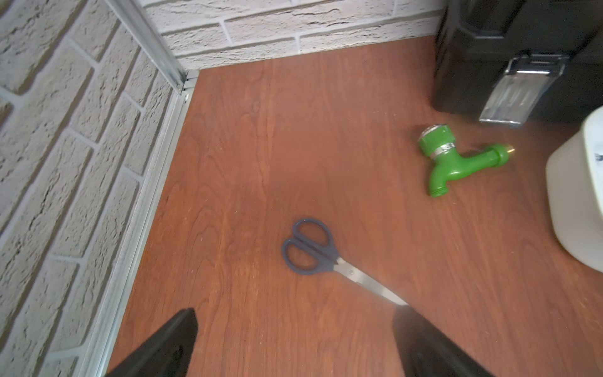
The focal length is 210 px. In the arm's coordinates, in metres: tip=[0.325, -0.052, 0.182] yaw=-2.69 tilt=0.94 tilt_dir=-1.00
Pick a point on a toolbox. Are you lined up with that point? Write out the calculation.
Toolbox: pixel (483, 49)
Where the gripper would land if lowered straight down: (321, 308)
Error right in the image ≈ 0.191 m
Error up in the image ≈ 0.230 m
Image right, in the arm's axes = (cos(yaw), sin(yaw)) = (cos(-2.69), sin(-2.69)) = (-0.900, -0.436)
Image up, in the arm's axes = (-sin(yaw), cos(yaw)) = (0.436, -0.900)
Move = error right × image right + error up × image up = 0.191 × (-0.900, -0.436) + 0.230 × (0.436, -0.900) = (-0.072, -0.290) m
Goal = tip + move = (0.325, -0.052) + (-0.072, -0.290) = (0.253, -0.342) m
Distance to move = √((-0.072)² + (-0.290)²) = 0.299 m
Lined up (within 0.02 m)? 0.299 ≥ 0.02, so no
